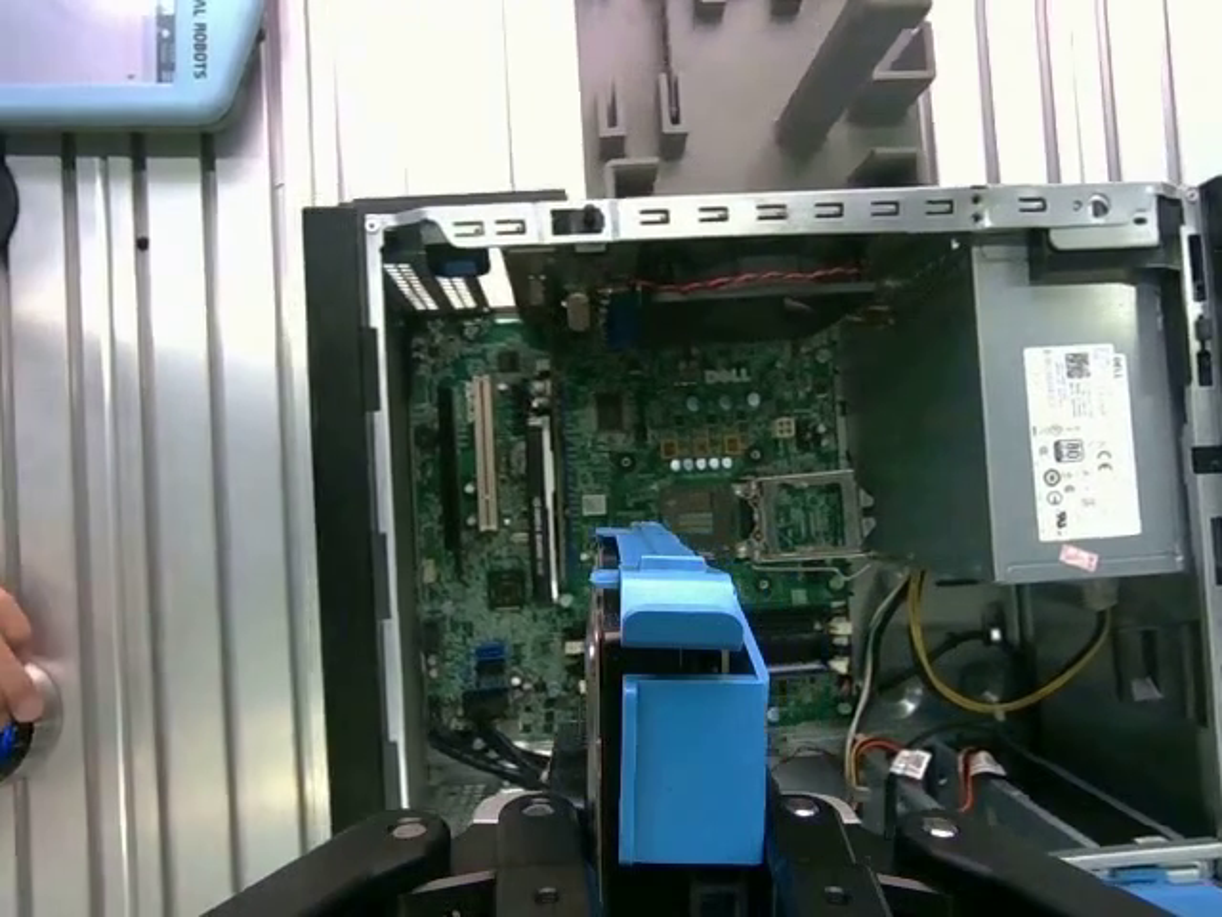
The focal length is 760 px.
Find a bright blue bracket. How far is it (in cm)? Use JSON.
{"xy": [694, 753], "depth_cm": 10.7}
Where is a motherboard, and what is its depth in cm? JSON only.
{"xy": [554, 434], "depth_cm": 36.3}
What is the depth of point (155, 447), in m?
0.440
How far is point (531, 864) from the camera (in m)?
0.096
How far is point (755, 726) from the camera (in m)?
0.108
